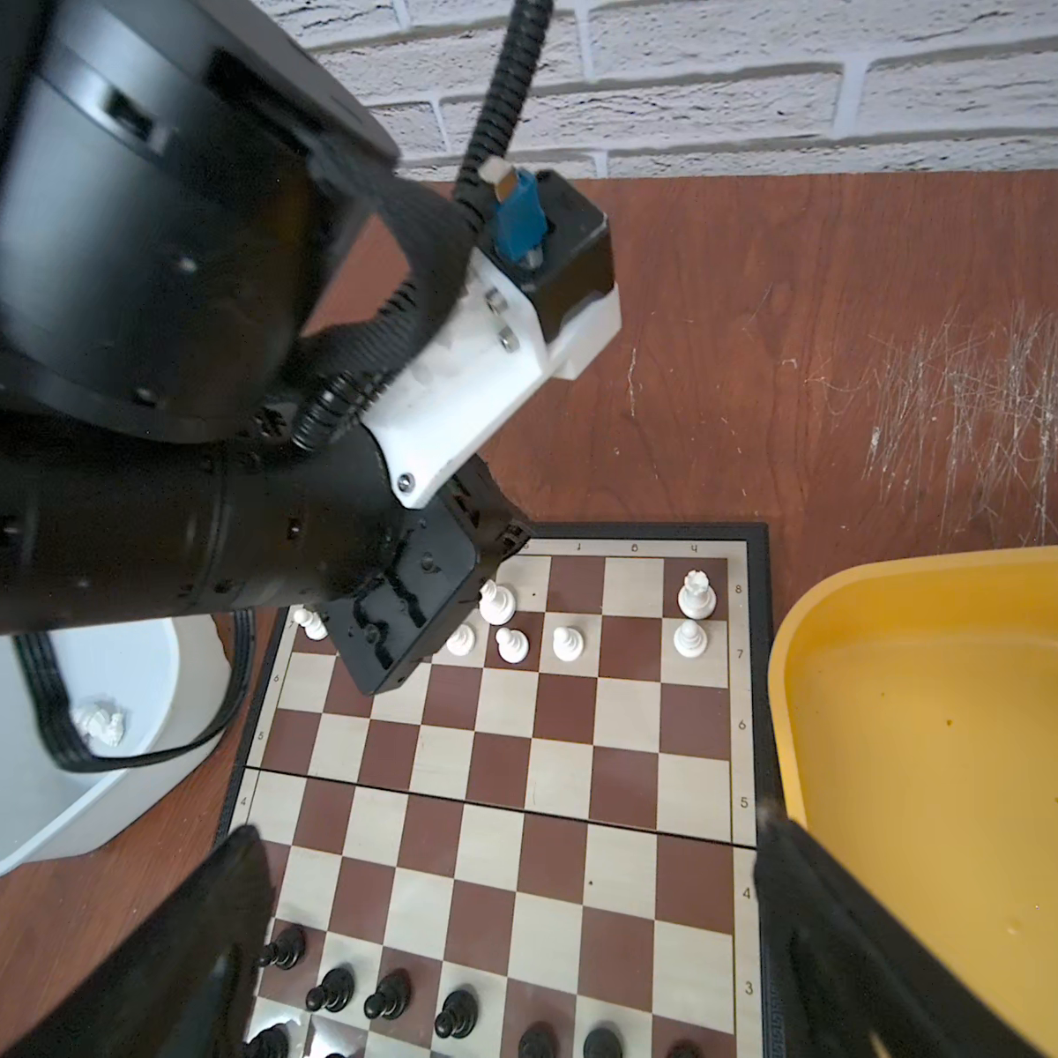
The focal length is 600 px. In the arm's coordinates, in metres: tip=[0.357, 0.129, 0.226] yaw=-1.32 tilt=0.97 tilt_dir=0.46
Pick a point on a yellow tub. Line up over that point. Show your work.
Yellow tub: pixel (1027, 778)
Spot straight below the gripper: (634, 843)
Error right in the picture: about 0.165 m
Error up in the picture: about 0.022 m
Picture right, in the arm's axes = (cos(yaw), sin(yaw)) = (cos(-1.32), sin(-1.32)) = (0.248, -0.969)
Picture up, in the arm's axes = (-sin(yaw), cos(yaw)) = (0.969, 0.248)
Move = error right * picture right + error up * picture up = 0.165 * (0.248, -0.969) + 0.022 * (0.969, 0.248) = (0.062, -0.154) m
Goal = tip + move = (0.357, 0.129) + (0.062, -0.154) = (0.419, -0.025) m
Length of the move = sqrt(0.062^2 + (-0.154)^2) = 0.166 m
Already lined up (within 0.02 m)? 0.166 >= 0.02, so no
